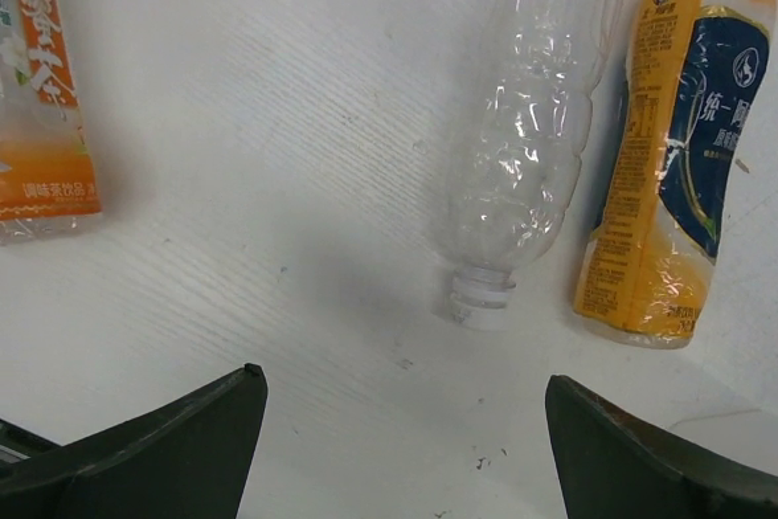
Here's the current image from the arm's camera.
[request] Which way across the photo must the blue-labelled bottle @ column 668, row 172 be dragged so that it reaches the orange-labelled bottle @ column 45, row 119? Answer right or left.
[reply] Left
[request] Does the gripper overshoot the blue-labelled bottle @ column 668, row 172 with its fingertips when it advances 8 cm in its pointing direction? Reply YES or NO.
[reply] NO
